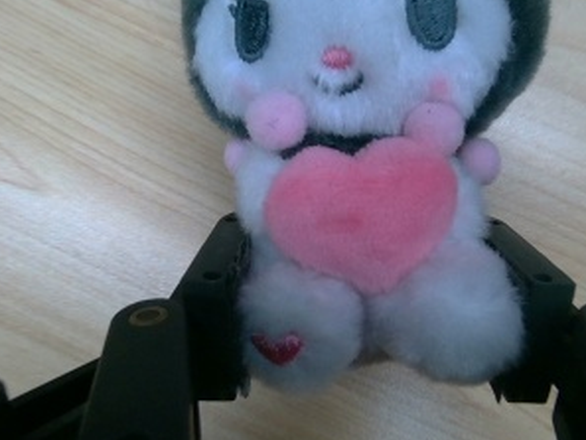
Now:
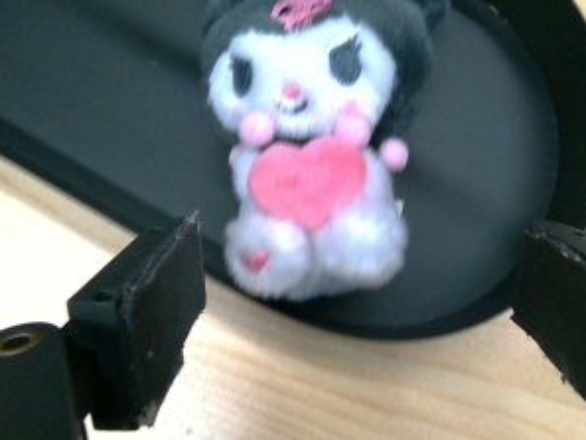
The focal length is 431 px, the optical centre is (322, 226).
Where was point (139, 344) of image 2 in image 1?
on the gripper
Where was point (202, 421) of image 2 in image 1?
out of view
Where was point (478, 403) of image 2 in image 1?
out of view
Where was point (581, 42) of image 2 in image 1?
out of view
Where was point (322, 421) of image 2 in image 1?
out of view
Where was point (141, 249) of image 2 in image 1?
on the gripper
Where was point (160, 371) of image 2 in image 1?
on the gripper
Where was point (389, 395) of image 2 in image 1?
out of view
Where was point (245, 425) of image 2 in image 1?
out of view
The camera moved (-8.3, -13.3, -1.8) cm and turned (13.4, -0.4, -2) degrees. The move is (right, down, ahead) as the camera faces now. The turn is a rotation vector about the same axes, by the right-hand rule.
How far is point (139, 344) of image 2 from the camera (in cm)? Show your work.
In image 1: it moves with the camera, so can't triangulate
Estimated depth ≈ 6.8 cm
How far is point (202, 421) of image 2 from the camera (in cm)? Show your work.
In image 1: out of view, so can't triangulate
Estimated depth ≈ 15.1 cm
